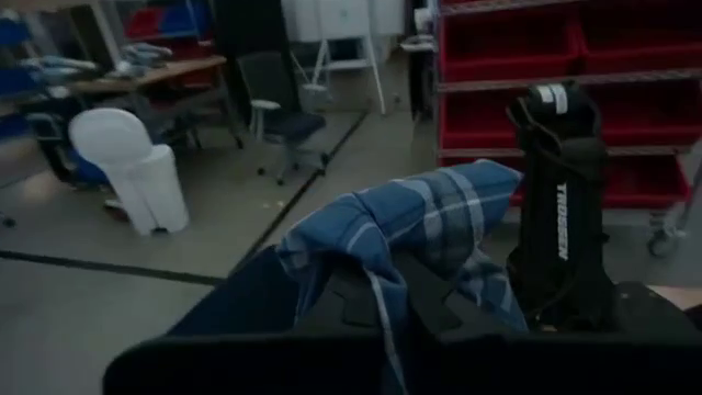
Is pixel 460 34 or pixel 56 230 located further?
pixel 56 230

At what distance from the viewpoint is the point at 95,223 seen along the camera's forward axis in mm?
2596

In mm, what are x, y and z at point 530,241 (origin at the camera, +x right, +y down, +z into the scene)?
(242, 55, 484)

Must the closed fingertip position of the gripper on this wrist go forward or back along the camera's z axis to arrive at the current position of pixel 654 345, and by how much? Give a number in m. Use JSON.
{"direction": "back", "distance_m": 0.074}

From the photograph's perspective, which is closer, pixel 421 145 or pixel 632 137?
pixel 632 137

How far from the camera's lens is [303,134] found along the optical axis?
2.742 m

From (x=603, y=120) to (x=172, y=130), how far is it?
310.0 cm

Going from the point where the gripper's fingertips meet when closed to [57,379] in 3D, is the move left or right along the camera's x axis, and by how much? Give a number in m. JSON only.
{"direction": "left", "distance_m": 1.248}

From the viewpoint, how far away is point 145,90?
8.943 ft

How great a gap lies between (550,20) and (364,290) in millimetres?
1806

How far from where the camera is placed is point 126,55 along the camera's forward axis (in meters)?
2.959

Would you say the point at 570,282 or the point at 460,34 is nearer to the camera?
the point at 570,282

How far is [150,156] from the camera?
2.122 meters

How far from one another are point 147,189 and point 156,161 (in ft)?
0.655

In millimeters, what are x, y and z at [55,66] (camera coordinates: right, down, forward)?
(-2224, -1011, 2622)

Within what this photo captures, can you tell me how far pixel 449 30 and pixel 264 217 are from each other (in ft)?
5.245

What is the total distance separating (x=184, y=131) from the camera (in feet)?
10.408

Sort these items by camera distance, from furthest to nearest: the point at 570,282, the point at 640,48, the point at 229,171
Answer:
the point at 229,171 → the point at 640,48 → the point at 570,282

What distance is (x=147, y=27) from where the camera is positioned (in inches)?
136.92

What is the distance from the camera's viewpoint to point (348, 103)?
4411 millimetres

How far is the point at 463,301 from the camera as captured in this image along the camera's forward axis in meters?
0.070

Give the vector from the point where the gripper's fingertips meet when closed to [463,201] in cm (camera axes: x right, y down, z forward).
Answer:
(2.4, -1.9, 0.0)

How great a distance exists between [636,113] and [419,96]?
238.5 cm

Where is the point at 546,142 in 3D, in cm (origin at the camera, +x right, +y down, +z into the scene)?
(24.0, -7.4, 43.8)

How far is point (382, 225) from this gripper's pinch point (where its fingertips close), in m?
0.019

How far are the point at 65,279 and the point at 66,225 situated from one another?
0.767 meters

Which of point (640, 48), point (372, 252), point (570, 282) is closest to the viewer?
point (372, 252)
